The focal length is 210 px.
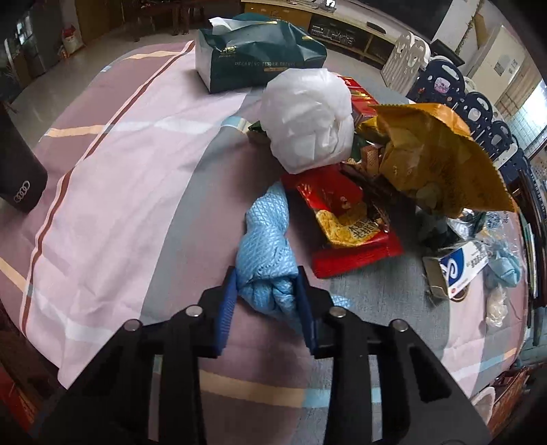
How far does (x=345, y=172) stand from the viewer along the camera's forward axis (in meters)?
0.140

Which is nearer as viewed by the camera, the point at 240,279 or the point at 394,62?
the point at 240,279

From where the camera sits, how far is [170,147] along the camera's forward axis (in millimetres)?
169

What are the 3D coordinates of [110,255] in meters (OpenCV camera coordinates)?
(-0.114, 0.026, 0.123)

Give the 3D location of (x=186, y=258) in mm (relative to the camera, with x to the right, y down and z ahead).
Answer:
(-53, 26, 134)

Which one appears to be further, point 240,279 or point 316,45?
point 316,45

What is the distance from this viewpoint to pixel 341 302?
11.5cm

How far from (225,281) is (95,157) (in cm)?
18.7

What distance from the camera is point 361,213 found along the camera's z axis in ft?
0.465

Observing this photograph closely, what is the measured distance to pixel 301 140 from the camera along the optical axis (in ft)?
0.379

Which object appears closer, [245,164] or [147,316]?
[147,316]

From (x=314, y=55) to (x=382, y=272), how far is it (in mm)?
261

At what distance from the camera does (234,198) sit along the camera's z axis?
0.157 meters

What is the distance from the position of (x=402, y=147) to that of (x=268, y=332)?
143 mm

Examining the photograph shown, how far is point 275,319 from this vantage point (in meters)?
0.126

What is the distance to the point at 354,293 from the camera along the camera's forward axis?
13.9 centimetres

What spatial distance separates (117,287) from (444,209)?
256 millimetres

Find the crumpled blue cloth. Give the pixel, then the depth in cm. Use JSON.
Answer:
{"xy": [267, 246], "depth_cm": 11.2}
